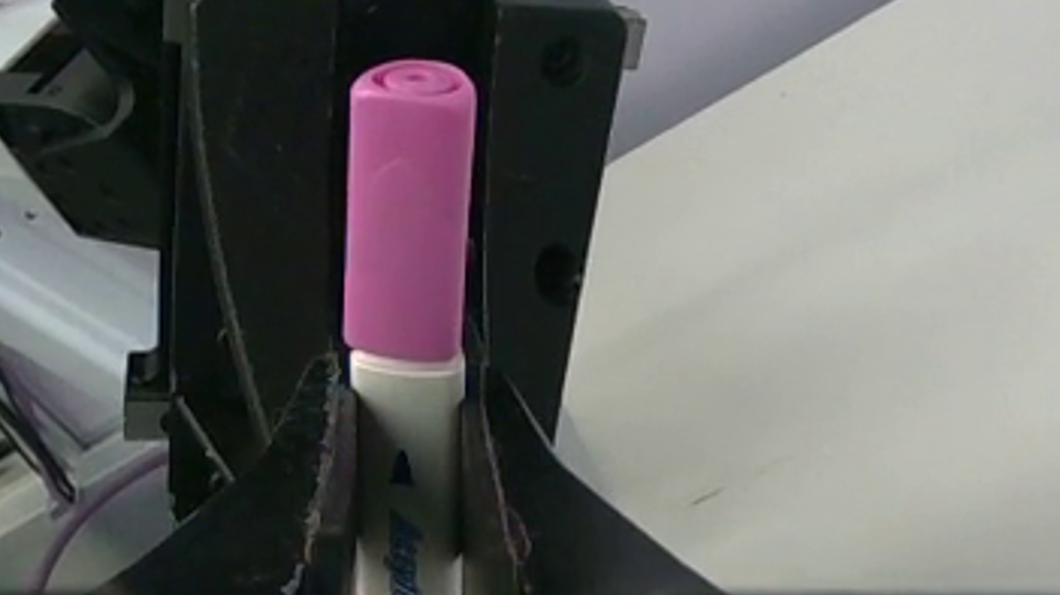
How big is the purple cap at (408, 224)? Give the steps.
Physical size ≈ 3.1 cm
Opposite edges: (404, 357), (415, 62)
Apparent size = sqrt((415 - 404)^2 + (357 - 62)^2) = 295 px
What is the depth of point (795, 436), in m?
0.554
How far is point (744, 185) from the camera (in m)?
0.701
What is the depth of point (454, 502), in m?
0.133
